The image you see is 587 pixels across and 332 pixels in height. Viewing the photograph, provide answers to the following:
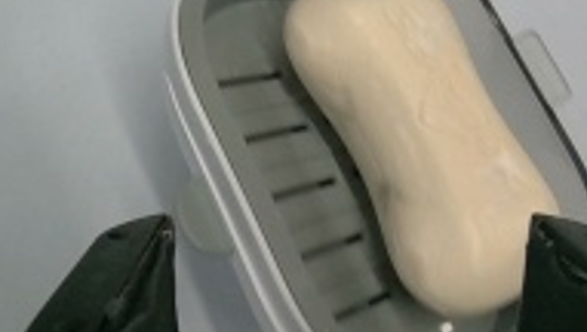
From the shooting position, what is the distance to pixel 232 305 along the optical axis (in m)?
0.201

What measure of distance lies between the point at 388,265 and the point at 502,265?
27 mm

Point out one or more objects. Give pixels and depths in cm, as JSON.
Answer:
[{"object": "soap dish", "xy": [219, 167], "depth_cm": 15.7}]

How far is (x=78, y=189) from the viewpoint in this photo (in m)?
0.209

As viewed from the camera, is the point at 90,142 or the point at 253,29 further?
the point at 90,142

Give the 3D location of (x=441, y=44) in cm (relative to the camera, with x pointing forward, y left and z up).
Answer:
(16.7, -3.6, 2.9)

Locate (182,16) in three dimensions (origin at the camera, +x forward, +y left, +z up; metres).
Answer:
(0.174, 0.028, 0.038)

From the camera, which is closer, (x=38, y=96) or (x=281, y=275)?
(x=281, y=275)

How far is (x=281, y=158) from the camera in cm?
17.0

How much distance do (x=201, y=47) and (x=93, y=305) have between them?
0.351ft

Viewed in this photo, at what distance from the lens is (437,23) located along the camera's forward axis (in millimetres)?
169

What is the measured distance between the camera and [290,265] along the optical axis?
5.79 inches

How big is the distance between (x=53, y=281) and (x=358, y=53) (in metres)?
0.113

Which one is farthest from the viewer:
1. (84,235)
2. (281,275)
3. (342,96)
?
(84,235)

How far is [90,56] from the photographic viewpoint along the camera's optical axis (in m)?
0.223

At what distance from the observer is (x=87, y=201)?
0.682ft

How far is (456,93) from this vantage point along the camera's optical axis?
0.538ft

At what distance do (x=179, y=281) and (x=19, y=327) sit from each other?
0.049m
